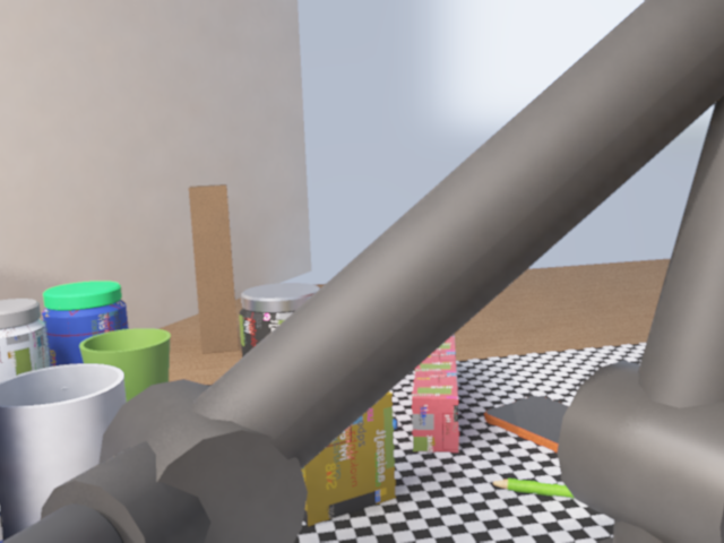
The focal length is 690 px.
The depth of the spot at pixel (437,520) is 48.0 centimetres.
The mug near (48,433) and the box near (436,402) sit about 29.8 centimetres from each other.
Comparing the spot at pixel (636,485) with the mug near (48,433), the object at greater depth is the mug near (48,433).
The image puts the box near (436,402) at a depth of 57.9 centimetres.
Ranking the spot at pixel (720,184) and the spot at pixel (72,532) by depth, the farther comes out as the spot at pixel (720,184).
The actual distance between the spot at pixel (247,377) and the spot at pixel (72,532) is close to 9.8 centimetres.
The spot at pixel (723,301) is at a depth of 31.2 centimetres.
